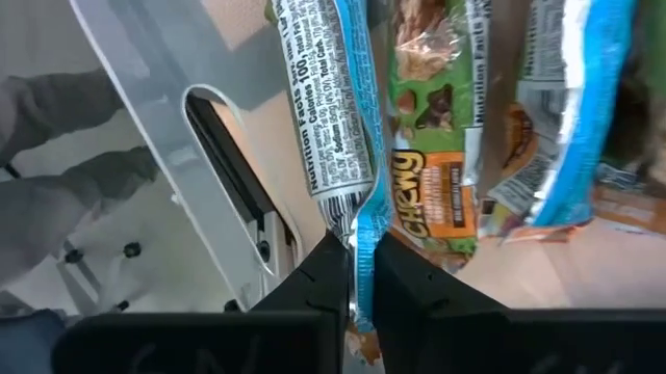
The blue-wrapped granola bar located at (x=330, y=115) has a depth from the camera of 8.9 cm.
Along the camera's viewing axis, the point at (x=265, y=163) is 16.0 cm out.
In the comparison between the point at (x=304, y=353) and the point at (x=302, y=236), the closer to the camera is the point at (x=304, y=353).
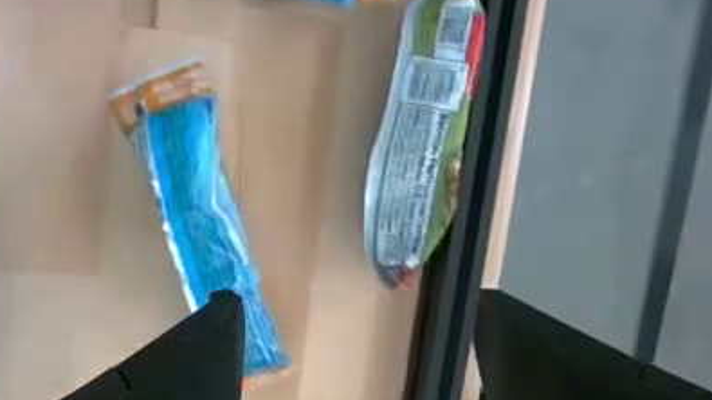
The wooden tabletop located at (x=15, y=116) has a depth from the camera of 21.2 cm.
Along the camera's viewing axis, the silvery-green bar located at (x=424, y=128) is 24.4 cm out.
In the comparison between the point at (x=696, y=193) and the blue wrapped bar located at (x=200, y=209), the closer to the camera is the blue wrapped bar located at (x=200, y=209).
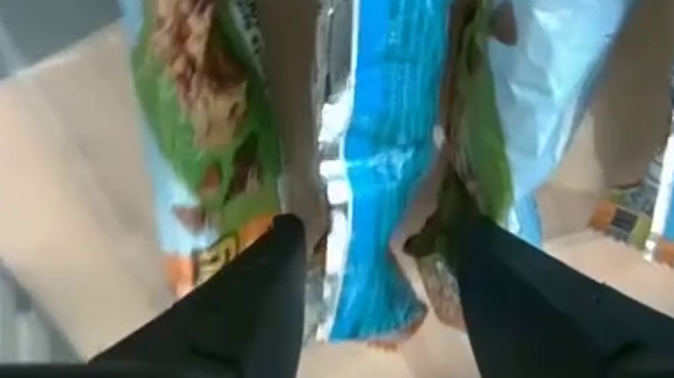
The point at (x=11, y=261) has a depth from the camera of 17.1 cm.
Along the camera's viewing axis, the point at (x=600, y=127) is 13.3 cm out.
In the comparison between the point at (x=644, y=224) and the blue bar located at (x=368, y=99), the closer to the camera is the blue bar located at (x=368, y=99).
